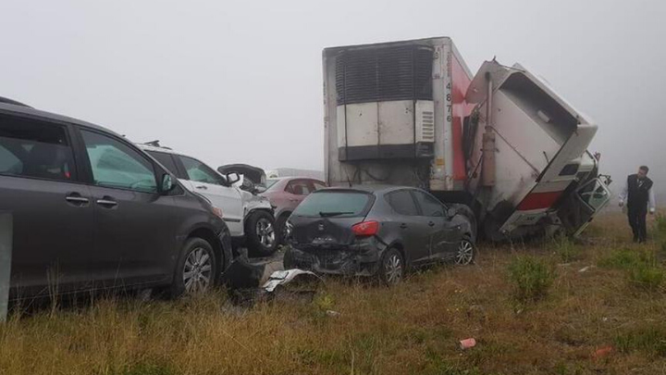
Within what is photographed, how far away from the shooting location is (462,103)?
1132 centimetres

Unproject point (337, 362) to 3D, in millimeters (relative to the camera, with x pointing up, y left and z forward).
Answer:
(-1269, -30, 4273)

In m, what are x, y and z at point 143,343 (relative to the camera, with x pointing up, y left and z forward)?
(-1.13, 1.37, 4.27)

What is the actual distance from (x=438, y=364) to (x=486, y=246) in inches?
311

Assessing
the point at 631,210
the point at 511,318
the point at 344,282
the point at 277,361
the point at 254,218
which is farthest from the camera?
the point at 631,210

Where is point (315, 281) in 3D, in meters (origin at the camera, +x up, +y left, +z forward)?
(-1.17, 0.21, 7.29)

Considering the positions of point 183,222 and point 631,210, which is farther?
point 631,210

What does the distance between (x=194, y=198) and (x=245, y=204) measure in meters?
3.67

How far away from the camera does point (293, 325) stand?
5.25m

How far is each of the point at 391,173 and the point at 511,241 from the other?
9.63 feet

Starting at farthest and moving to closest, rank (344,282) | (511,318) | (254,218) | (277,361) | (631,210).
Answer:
(631,210) → (254,218) → (344,282) → (511,318) → (277,361)

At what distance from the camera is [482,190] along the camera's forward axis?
11.4 metres

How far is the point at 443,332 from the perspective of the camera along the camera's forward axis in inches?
204

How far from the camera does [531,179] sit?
35.0 ft

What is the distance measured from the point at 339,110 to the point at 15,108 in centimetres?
703

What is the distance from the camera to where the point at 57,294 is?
4566 millimetres

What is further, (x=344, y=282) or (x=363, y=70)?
(x=363, y=70)

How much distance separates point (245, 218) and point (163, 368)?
20.5 ft

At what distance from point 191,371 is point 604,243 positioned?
10.9 m

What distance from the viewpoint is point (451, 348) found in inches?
188

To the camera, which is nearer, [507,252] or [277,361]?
[277,361]

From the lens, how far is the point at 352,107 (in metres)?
10.9

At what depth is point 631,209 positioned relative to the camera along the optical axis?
12.4 m
